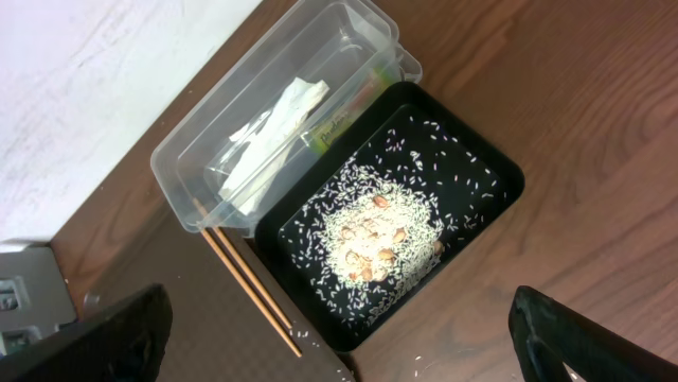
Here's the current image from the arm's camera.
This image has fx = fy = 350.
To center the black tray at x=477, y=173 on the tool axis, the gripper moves 15.6 cm to the right and 7.1 cm down.
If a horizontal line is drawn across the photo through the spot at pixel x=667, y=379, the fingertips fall above it.
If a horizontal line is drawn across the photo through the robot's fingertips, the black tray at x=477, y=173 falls above it.
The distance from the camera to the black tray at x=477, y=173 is 38.3 cm.
